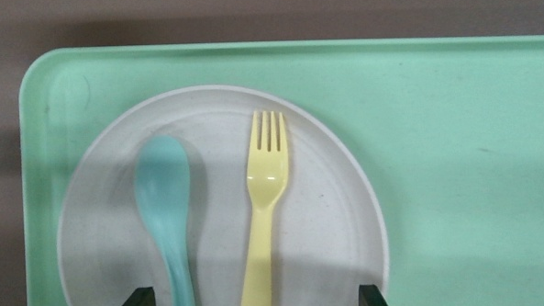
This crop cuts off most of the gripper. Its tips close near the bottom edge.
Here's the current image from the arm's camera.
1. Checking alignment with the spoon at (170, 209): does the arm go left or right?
Left
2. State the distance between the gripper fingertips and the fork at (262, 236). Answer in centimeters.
5 centimeters
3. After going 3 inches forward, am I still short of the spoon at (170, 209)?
No
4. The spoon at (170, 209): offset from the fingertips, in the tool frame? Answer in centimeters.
Left: 5 centimeters, up: 3 centimeters and forward: 5 centimeters
